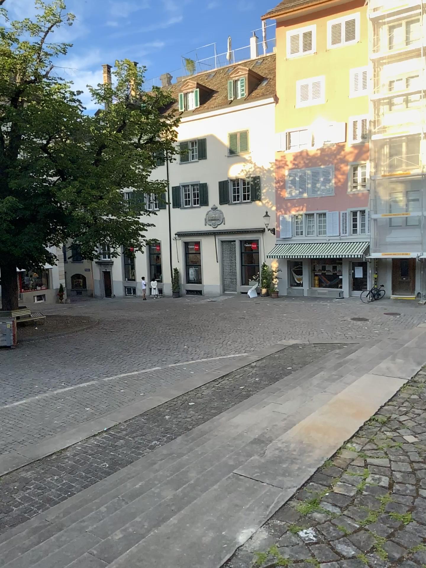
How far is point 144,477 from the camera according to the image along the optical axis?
337 centimetres

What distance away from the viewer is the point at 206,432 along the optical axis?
419 centimetres

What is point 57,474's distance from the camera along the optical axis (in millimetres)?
4770

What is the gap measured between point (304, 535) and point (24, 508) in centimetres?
288

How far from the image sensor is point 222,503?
7.11 feet

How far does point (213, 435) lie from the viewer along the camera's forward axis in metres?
3.90

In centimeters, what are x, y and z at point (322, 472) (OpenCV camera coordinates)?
(56, 100, 243)

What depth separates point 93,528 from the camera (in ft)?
8.16

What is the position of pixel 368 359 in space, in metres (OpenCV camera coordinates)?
(1.51, 0.79, 4.55)

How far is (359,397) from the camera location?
3404mm

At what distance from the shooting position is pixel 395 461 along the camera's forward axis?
254cm

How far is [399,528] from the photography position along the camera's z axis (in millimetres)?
1988

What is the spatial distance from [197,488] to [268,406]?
1935mm

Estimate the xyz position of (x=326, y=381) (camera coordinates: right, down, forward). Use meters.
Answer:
(1.06, 0.96, 4.38)
